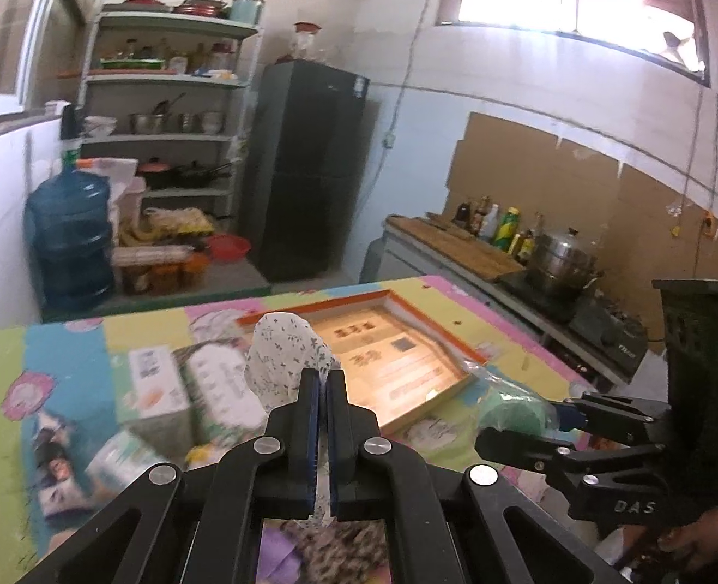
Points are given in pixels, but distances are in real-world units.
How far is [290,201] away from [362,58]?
1.33m

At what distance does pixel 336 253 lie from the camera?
8.559 feet

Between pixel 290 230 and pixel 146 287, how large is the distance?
4.387 feet

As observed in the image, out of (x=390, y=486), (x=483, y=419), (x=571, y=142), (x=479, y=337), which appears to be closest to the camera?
(x=390, y=486)

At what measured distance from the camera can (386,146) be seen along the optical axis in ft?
7.05

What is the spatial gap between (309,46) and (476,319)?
215.6 cm

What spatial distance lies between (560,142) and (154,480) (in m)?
1.77

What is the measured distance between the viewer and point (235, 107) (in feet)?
6.15

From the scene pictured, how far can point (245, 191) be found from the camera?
219.7 cm

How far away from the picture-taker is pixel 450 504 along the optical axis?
0.06 m

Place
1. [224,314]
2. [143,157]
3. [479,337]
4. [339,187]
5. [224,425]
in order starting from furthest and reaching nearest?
[339,187]
[143,157]
[479,337]
[224,314]
[224,425]

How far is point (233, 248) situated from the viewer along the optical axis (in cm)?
128.4

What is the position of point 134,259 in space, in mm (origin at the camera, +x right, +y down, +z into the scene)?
(-686, -101, 869)

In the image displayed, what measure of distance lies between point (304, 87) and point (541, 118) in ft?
4.35

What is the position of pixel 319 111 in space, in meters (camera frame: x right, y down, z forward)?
(-0.218, -1.105, 1.840)

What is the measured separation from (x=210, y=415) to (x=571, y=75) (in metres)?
1.90

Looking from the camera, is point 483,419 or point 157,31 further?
point 157,31

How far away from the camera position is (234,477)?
62 millimetres

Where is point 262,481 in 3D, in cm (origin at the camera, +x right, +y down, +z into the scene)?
(-2.1, 4.4, 6.7)

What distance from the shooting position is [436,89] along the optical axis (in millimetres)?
1770

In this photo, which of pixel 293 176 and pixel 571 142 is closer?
pixel 571 142

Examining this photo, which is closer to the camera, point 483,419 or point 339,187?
point 483,419

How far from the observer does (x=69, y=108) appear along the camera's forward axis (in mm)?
535
